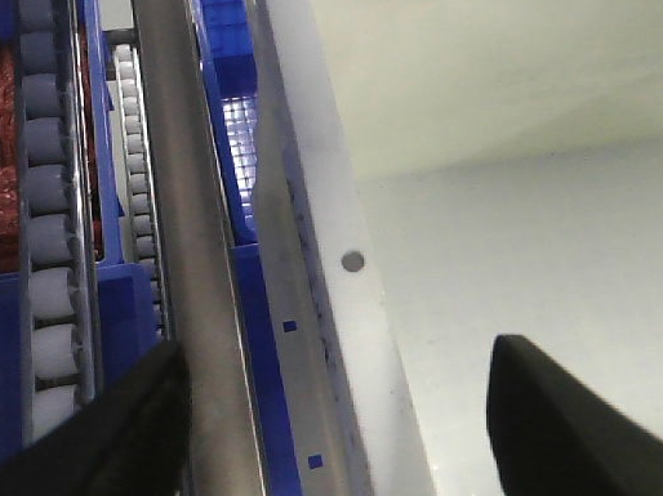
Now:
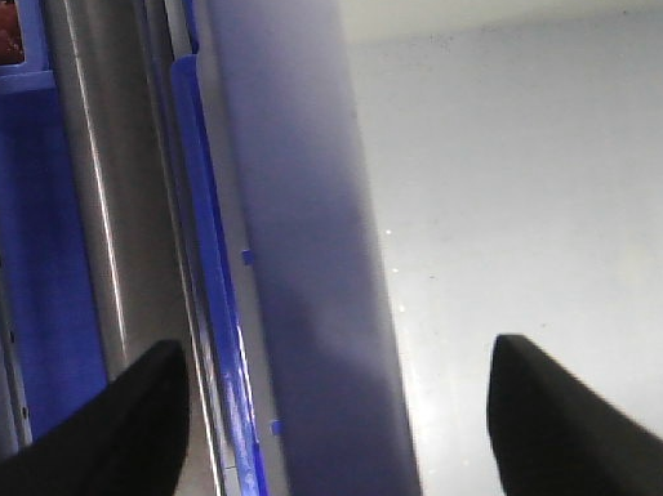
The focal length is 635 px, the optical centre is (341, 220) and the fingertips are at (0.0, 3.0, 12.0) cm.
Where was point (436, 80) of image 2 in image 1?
[418, 203]
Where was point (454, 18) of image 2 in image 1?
[424, 157]
